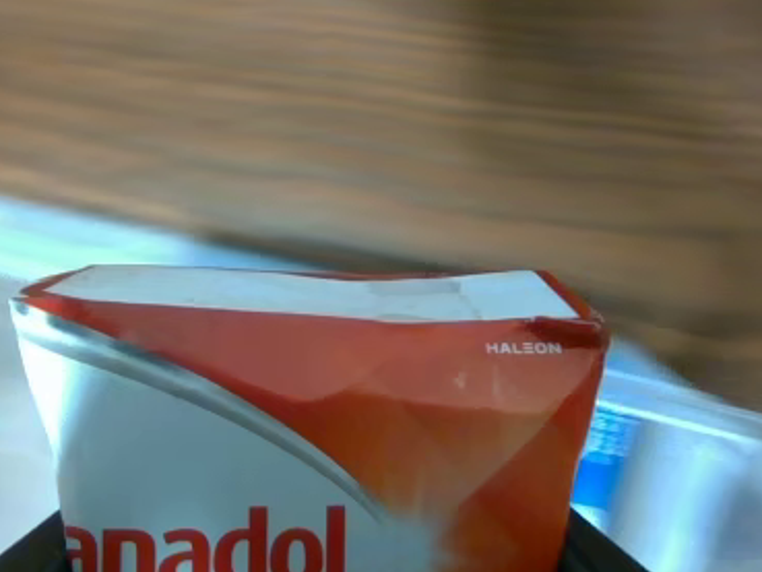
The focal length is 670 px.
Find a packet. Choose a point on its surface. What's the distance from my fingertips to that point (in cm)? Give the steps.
Where the fingertips would meet: at (318, 546), depth ≈ 9.5 cm
Packet: at (319, 426), depth ≈ 7.1 cm
Forward = object depth - fingertip depth = 7.1 - 9.5 = -2.4 cm
Right of the fingertips ≈ 0.0 cm
Down from the fingertips ≈ -2.2 cm
Straight-line distance = √(forward² + right² + down²) = √((-2.4)² + 0.0² + (-2.2)²) = 3.3 cm
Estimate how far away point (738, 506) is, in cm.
26.2
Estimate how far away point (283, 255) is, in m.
0.263
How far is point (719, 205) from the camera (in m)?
0.236
